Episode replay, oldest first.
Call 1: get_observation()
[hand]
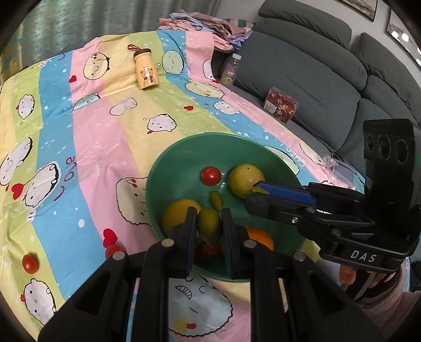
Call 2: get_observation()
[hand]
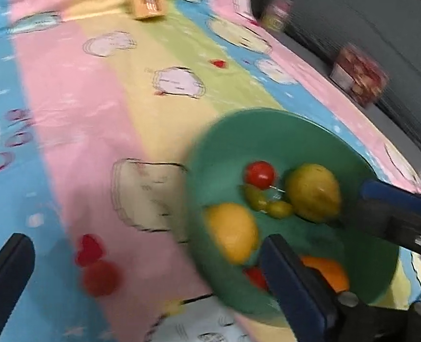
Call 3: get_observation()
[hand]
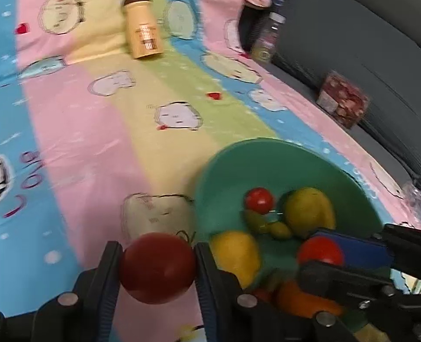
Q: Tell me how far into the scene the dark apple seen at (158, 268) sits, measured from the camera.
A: Around 3.8 inches.
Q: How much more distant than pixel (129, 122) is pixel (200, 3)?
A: Approximately 10.1 inches.
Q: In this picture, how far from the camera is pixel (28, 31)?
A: It's about 14.3 inches away.
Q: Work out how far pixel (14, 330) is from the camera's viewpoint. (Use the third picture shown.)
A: Looks like 2.1 inches.
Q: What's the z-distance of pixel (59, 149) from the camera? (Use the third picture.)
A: It's roughly 11.1 inches from the lens.
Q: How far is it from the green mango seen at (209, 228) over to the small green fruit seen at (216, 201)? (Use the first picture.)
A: Best guess: 5.2 inches.
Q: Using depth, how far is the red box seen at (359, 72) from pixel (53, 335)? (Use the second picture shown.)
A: 27.5 inches
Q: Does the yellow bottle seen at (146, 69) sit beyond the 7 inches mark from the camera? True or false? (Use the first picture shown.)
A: True
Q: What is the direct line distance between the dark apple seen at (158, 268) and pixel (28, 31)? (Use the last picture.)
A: Looks like 20.2 inches.
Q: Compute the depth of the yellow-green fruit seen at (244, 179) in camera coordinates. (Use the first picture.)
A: The yellow-green fruit seen at (244, 179) sits about 9.3 inches away.
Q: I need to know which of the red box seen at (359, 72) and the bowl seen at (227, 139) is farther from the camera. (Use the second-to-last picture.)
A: The red box is the more distant one.
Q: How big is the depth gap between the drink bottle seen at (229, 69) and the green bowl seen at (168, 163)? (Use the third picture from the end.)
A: It's 15.9 inches deeper.
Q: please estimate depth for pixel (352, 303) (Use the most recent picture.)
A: That's 4.1 inches.
